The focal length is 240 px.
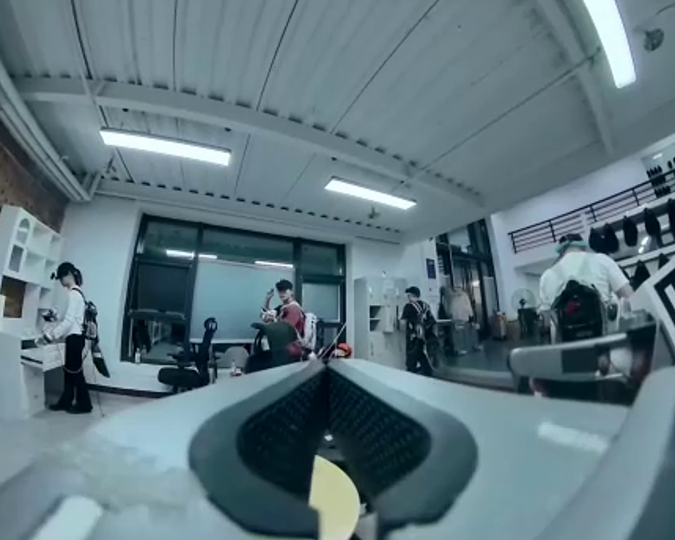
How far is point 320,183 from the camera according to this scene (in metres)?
2.88

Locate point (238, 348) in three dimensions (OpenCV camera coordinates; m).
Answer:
(-1.211, 1.004, 2.774)

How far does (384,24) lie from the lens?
39.07 inches

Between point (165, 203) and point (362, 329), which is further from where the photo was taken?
point (362, 329)

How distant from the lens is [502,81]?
1.32 m

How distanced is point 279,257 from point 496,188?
352.5 centimetres

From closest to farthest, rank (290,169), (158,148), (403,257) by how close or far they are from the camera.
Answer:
(158,148) → (290,169) → (403,257)

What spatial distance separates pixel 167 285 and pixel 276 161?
2.34 m

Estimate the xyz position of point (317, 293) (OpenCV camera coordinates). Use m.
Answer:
(-0.349, 0.414, 4.101)

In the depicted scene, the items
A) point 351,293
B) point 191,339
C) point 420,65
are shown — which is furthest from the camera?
point 351,293

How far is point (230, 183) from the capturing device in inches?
108.59

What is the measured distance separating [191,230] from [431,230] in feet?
13.29

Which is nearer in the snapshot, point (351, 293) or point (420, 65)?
point (420, 65)

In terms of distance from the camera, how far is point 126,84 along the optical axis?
43.00 inches

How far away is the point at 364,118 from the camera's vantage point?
1820 mm

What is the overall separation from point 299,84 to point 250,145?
2.948ft

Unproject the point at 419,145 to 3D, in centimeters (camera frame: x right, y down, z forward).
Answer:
(85.7, -124.6, 216.6)

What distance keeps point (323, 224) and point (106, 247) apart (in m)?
3.27

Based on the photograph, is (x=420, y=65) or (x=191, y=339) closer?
(x=420, y=65)

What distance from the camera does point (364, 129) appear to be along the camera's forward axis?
77.04 inches

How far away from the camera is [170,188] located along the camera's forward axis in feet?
8.96

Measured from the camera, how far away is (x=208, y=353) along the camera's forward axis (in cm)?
255.1

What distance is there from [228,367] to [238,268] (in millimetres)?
1529
